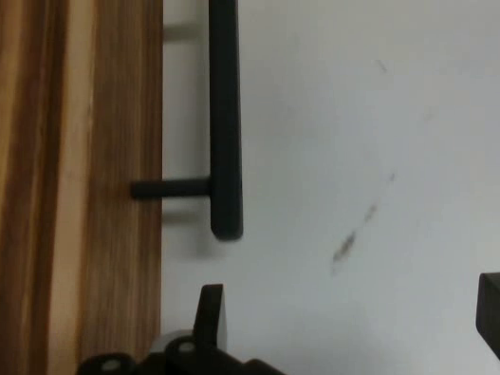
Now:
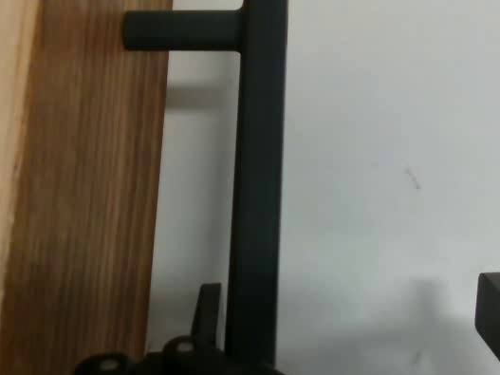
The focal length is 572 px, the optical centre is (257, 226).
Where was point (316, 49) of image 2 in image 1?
out of view
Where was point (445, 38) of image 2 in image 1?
out of view
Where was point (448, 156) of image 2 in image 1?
[403, 50]
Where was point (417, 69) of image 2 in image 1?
out of view
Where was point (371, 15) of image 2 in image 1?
out of view
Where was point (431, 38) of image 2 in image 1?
out of view
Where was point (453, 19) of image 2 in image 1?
out of view
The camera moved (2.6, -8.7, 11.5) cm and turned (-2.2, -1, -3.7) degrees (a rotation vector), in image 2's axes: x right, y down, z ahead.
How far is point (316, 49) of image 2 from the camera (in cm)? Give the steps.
Same point in image 1: out of view, so can't triangulate
Depth: about 25.3 cm
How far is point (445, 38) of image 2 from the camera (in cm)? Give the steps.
Same point in image 1: out of view, so can't triangulate
Depth: about 24.6 cm
